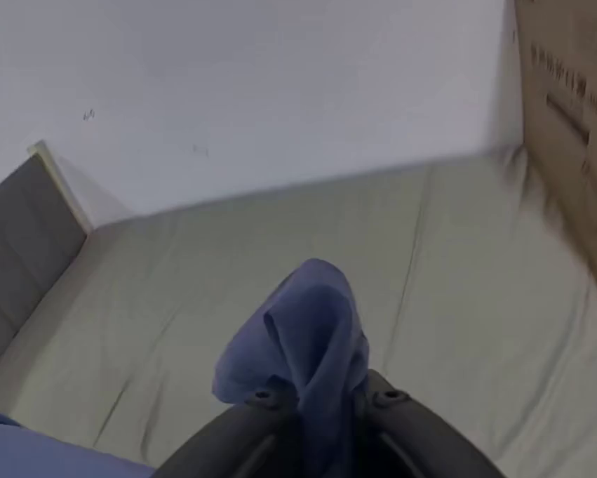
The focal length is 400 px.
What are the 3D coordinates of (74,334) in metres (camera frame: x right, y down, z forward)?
(-0.589, 0.256, 0.928)

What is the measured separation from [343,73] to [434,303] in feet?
2.064

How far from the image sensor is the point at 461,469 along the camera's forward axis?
0.207 feet

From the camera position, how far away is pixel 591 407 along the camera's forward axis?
437 millimetres

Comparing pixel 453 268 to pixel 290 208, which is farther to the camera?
pixel 290 208

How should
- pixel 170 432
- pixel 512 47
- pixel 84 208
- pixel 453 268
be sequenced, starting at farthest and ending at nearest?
pixel 84 208, pixel 512 47, pixel 453 268, pixel 170 432

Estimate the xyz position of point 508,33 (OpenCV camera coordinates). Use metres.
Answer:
(0.525, -0.513, 0.819)

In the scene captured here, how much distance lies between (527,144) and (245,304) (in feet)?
2.774

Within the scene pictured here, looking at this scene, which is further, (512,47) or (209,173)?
(209,173)

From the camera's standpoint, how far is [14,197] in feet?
3.521

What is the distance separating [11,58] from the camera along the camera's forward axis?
104.5cm

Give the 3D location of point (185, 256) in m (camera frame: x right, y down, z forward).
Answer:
(-0.308, 0.050, 1.061)

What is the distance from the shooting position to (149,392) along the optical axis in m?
0.714

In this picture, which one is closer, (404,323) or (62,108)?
(404,323)

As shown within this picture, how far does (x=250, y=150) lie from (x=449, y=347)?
0.799 metres

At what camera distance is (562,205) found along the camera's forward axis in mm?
756

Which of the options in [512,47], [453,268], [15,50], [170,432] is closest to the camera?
[170,432]

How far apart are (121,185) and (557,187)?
4.351 ft

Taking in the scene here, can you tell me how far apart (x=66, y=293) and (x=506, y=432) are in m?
1.195

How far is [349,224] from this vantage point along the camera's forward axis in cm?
95.6

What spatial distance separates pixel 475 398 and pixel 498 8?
87.7cm

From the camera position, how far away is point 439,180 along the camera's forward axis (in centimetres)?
98.6

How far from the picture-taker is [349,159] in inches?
44.20
